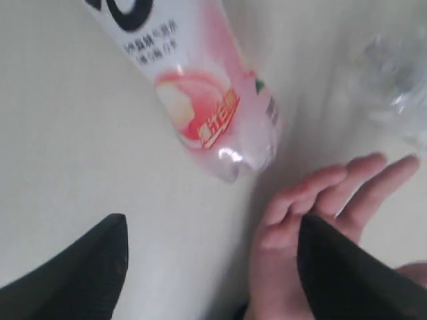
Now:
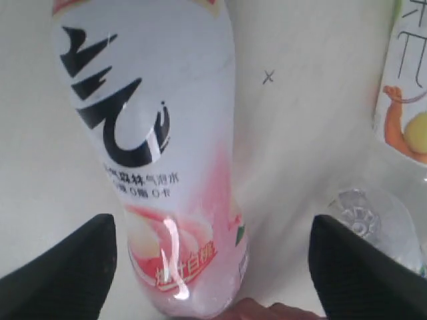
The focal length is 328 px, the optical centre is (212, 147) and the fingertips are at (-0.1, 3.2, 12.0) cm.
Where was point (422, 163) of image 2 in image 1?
out of view
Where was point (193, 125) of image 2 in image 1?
out of view
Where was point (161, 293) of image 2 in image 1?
[209, 151]
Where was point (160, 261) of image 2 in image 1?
[197, 120]
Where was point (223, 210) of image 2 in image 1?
[233, 60]
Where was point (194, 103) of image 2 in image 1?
out of view
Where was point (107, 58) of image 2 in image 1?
out of view
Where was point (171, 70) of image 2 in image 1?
out of view
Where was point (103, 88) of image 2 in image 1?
out of view
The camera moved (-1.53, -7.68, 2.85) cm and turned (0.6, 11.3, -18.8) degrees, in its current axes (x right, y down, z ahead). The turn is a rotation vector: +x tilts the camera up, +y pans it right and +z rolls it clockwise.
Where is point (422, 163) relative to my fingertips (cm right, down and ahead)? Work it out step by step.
Match in image 1: out of view, so can't triangulate
Estimated depth ≈ 20.0 cm
Right of the camera ≈ 12.6 cm
Down from the camera ≈ 1.0 cm
Offset = (right, down, depth) − fingertips = (12.6, 1.0, 20.0) − (-0.1, 3.2, 12.0) = (12.7, -2.2, 8.0) cm
Between the fingers? no
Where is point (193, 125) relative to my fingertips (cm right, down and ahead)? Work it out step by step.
Match in image 1: out of view, so can't triangulate
Estimated depth ≈ 12.1 cm
Right of the camera = (x − centre x) × depth ÷ focal length = (193 − 212) × 12.1 ÷ 328 = -0.7 cm
Down from the camera = (y − centre y) × depth ÷ focal length = (125 − 147) × 12.1 ÷ 328 = -0.8 cm
Offset = (right, down, depth) − fingertips = (-0.7, -0.8, 12.1) − (-0.1, 3.2, 12.0) = (-0.6, -4.0, 0.1) cm
Between the fingers? no
